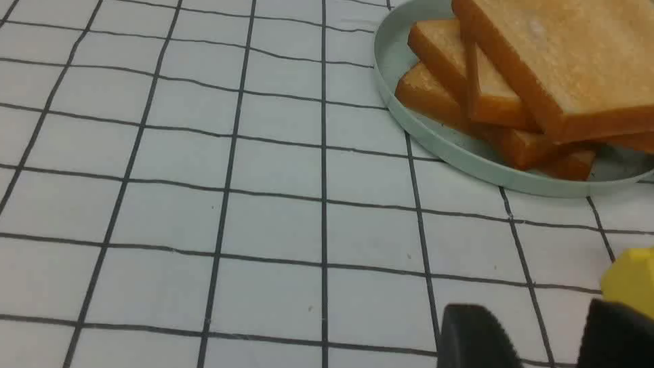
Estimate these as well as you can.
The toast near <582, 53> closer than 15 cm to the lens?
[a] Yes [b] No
b

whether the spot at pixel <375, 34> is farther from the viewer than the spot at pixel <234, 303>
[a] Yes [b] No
a

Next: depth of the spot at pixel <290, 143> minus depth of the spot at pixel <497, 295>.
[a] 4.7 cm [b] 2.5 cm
a

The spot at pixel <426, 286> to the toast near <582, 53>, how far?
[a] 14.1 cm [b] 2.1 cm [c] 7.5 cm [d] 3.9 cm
a

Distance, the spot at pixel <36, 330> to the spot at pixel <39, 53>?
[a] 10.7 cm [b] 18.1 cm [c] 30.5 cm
b

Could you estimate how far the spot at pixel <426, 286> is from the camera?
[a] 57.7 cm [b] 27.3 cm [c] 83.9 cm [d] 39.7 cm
b

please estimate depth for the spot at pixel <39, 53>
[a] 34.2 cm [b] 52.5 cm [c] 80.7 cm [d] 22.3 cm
a

